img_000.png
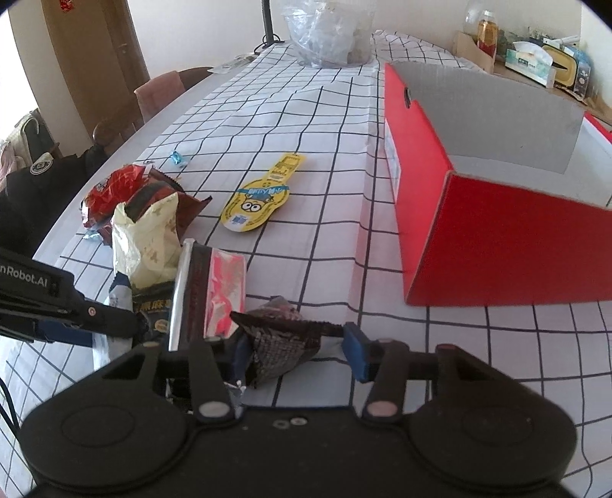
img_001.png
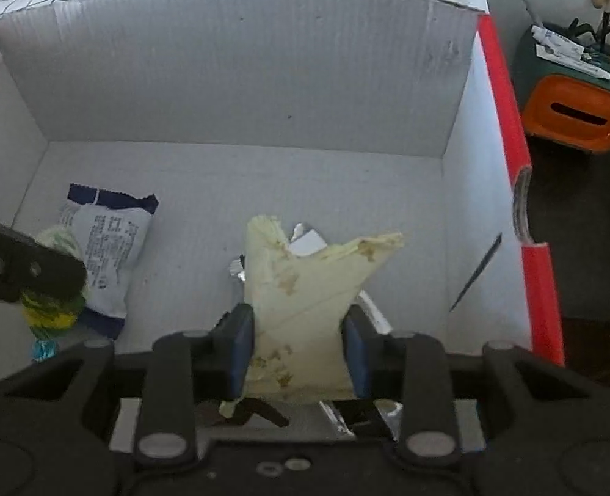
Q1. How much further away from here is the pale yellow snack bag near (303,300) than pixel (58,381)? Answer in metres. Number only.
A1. 0.064

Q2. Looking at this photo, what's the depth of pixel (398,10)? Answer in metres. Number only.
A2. 0.187

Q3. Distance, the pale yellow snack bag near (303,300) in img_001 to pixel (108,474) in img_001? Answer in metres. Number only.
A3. 0.094

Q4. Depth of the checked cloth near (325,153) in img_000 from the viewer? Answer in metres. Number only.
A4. 0.312

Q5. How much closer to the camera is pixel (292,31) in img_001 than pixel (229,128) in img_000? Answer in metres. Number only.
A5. 0.181

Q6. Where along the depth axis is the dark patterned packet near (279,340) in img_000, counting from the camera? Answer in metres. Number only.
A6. 0.123

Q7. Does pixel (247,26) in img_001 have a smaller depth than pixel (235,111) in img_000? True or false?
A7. true

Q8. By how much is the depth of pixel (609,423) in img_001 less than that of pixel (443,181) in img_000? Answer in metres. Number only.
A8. 0.051

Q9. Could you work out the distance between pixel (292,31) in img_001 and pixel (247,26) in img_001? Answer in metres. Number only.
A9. 0.023

